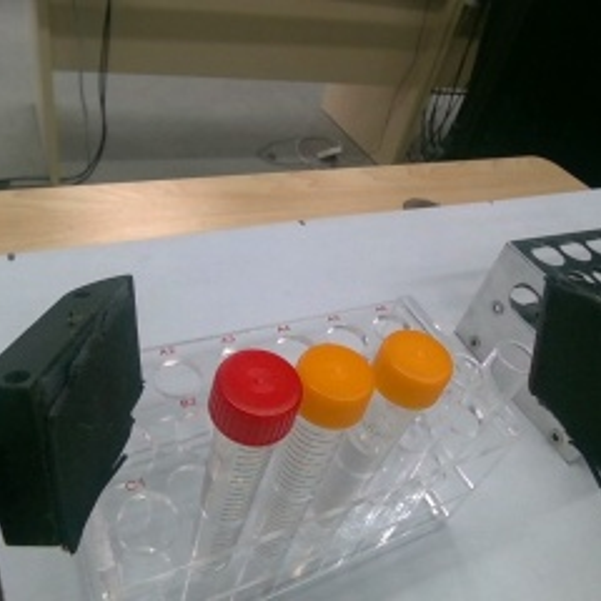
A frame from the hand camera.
> Please tell me the depth of the red cap at 254,396 as seen from the camera.
(A) 0.121 m
(B) 0.239 m
A
> How wide is the red cap at 254,396, so I know how far to open the claw?
0.020 m
